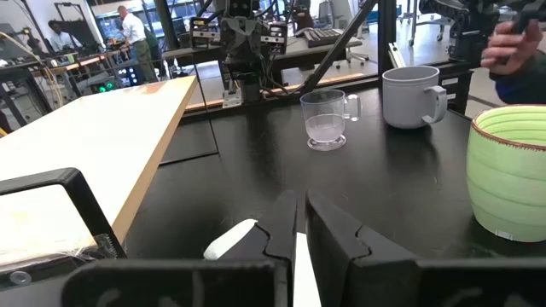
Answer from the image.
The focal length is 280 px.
The in-plane displacement between the gripper axis and the handle at (437, 89) amounts to 228mm to the right and 10mm up.
Along the camera's viewing axis, the handle at (437, 89) is 404mm out.
The approach-axis offset between the TCP and the green mug at (520, 195) is 97mm.
